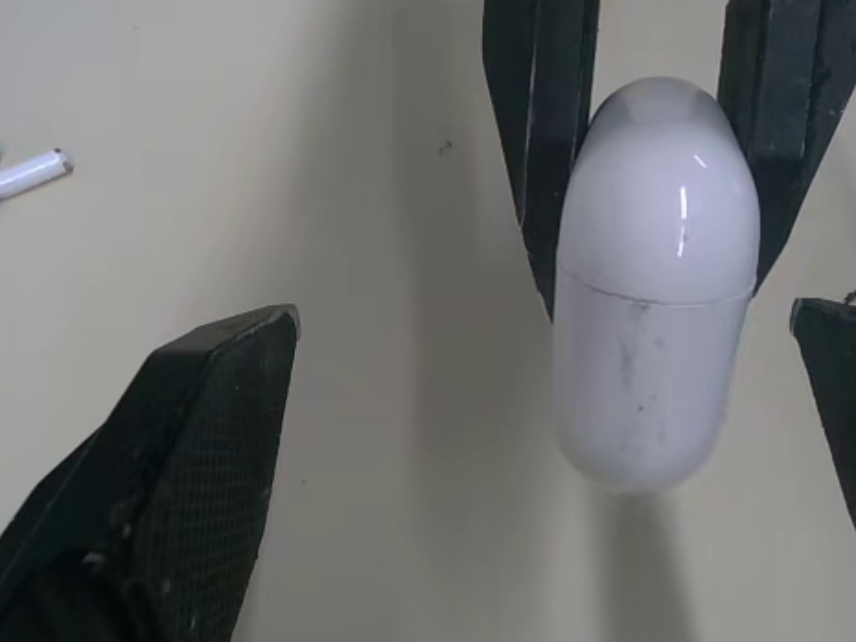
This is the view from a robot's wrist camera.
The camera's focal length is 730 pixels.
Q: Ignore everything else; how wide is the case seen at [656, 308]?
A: approx. 22 millimetres
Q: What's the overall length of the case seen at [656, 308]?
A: approx. 52 millimetres
